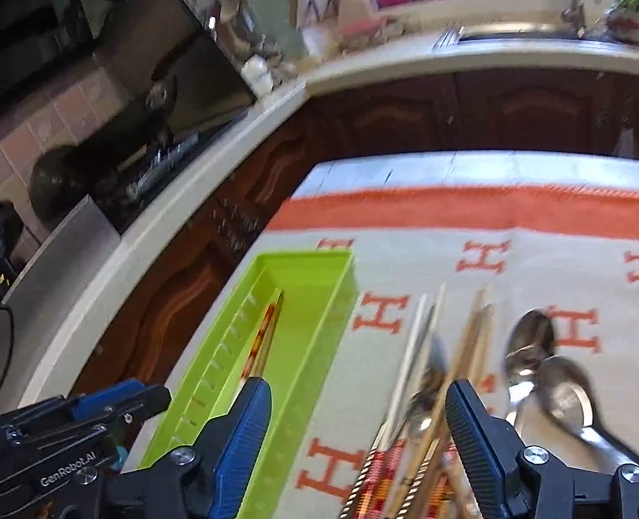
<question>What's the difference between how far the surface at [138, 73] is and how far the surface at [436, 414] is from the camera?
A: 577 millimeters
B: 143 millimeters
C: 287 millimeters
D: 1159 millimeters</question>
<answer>A</answer>
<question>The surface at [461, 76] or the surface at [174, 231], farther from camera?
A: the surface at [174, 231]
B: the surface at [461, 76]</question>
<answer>B</answer>
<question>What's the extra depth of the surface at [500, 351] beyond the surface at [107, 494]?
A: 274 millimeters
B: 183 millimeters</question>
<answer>B</answer>
